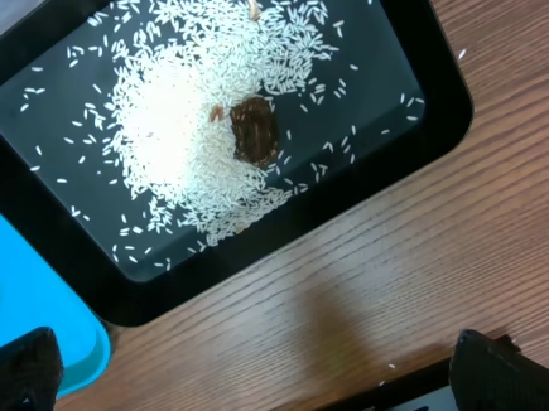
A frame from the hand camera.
The move that takes the tool tip to the rice-strewn shallow black tray at pixel x=0, y=125, in its own frame, is 0.17 m to the left, 0.01 m up and 0.19 m forward.
